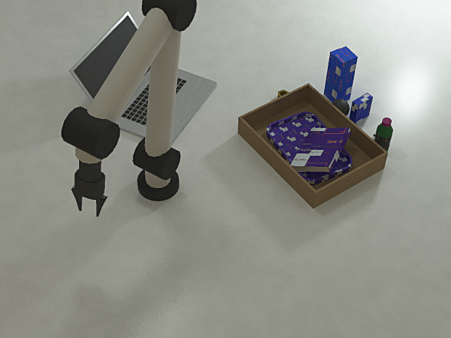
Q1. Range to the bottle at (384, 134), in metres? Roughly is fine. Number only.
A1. 2.6

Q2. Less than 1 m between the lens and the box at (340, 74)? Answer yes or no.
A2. no

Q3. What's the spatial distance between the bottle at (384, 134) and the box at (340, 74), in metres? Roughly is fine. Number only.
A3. 0.3

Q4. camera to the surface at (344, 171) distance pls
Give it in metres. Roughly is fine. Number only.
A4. 2.6

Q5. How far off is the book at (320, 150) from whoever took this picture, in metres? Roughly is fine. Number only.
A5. 2.6

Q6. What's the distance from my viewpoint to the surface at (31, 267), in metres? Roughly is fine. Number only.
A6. 2.3

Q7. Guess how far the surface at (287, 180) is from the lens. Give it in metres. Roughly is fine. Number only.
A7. 2.5

